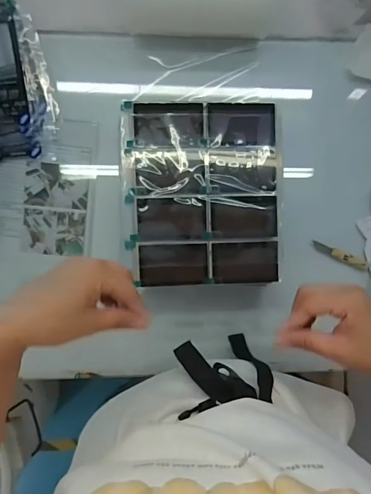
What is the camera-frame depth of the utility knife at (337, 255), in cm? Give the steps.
Edges: (312, 243), (369, 268)
Real size parallel to the image plane ≈ 9.3 cm
Size in the image = √((369 - 312)² + (268 - 243)²) = 62 px
Focal length ≈ 370 px
Depth = focal length · real size / size in the image = 370 · 9.3 / 62 = 55.5 cm
